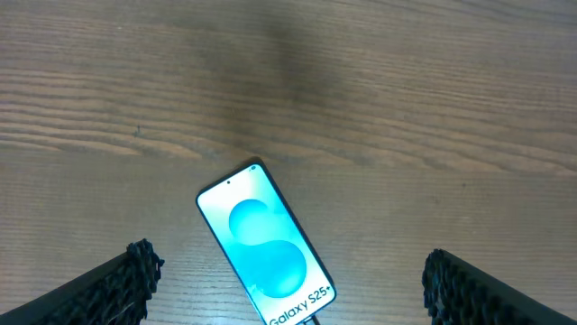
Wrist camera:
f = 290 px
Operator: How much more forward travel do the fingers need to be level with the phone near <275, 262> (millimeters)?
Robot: About 141 millimeters.
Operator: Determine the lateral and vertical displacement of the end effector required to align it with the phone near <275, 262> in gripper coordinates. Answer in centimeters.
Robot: 1.5 centimeters left, 13.9 centimeters down.
